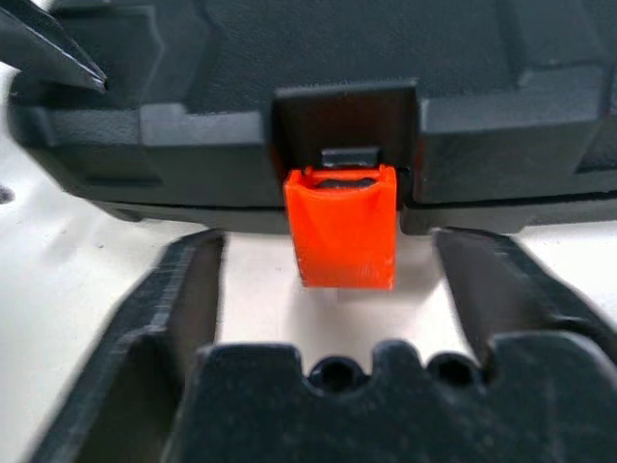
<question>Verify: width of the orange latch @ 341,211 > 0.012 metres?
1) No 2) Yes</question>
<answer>2)</answer>
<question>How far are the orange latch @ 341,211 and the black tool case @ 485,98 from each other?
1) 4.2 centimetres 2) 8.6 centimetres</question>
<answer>1)</answer>
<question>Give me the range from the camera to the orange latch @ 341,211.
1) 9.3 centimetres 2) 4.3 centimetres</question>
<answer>1)</answer>
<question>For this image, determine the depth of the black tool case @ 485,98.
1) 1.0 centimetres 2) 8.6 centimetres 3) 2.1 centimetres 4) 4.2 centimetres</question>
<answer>2)</answer>
